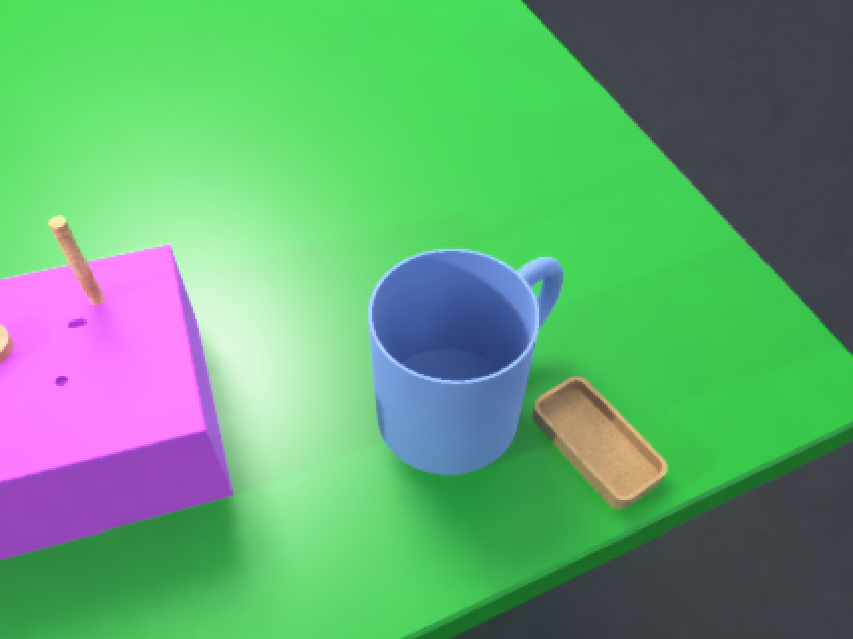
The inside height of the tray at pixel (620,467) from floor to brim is 0.8 centimetres.
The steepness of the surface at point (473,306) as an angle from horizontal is 90°.
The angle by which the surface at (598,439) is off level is 0°.
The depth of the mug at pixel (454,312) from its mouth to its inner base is 7.3 centimetres.
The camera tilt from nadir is 38°.
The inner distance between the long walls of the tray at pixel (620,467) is 2.9 centimetres.
